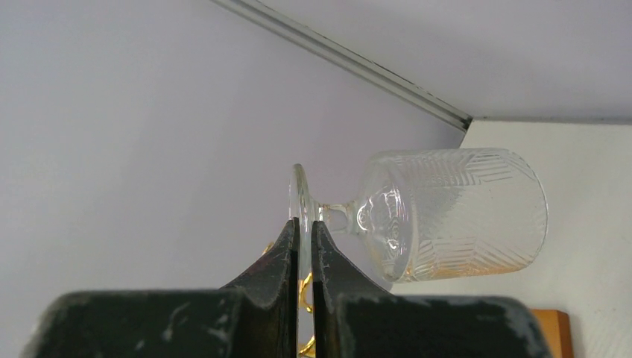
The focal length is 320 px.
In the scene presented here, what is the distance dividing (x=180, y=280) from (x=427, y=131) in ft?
2.016

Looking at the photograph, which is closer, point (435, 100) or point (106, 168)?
point (106, 168)

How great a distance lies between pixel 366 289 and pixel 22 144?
28.19 inches

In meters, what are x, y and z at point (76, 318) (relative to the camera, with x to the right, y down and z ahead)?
(-0.024, 0.014, 0.032)

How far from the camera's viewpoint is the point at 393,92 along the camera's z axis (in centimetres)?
66.2

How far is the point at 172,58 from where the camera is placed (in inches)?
22.66

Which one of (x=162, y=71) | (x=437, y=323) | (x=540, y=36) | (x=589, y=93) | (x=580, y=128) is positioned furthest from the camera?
(x=162, y=71)

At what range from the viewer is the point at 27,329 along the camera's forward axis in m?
0.620

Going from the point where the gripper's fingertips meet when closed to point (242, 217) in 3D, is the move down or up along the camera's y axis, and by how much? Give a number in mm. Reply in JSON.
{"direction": "down", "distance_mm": 54}

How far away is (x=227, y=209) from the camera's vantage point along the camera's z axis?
655 millimetres

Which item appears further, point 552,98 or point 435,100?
point 435,100

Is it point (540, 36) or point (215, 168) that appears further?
point (215, 168)

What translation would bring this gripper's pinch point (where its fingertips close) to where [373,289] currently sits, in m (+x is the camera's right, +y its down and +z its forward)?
(0.017, 0.004, -0.077)

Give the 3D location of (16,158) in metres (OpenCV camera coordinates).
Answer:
(-0.525, -0.040, 0.557)

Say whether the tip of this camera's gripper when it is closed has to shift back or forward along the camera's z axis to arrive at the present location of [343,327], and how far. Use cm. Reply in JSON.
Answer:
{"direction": "back", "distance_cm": 11.6}

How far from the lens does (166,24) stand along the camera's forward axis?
1.845ft

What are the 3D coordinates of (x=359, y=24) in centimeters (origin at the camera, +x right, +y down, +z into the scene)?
(6.6, -23.7, 48.8)

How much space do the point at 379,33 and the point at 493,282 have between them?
1.340 ft

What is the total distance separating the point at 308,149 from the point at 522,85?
1.251 feet

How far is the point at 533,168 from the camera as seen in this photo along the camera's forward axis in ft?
1.573

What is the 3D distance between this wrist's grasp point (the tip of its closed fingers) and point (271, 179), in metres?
0.520

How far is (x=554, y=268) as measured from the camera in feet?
1.314

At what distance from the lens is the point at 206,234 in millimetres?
656

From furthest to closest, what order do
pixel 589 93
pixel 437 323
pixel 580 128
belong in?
pixel 580 128 > pixel 589 93 > pixel 437 323

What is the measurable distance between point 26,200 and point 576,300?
0.853 m

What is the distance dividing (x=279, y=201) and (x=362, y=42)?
1.122ft

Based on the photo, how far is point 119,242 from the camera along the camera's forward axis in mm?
623
